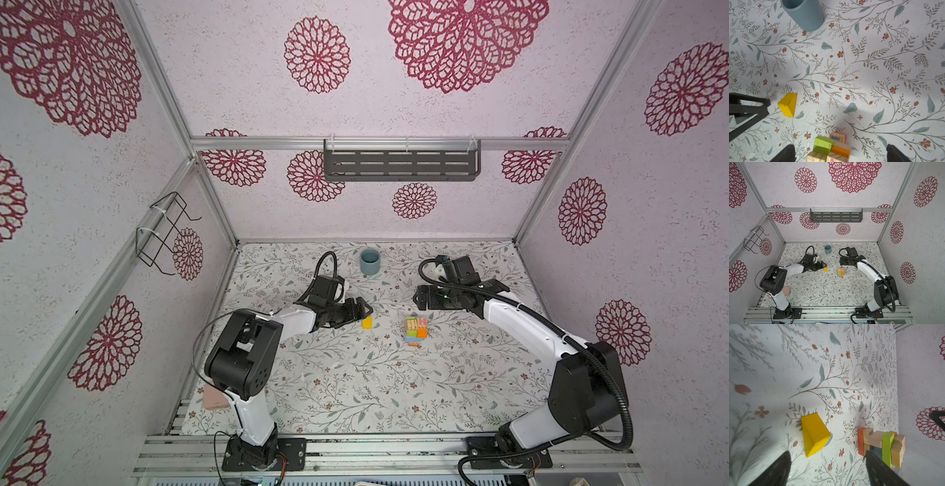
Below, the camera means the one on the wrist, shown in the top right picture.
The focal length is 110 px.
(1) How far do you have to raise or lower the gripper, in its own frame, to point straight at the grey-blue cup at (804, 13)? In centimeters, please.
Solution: 12.7 cm up.
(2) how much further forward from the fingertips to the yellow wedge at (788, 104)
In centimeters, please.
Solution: Around 15.0 cm forward.
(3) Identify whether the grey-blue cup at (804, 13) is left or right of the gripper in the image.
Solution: Left.
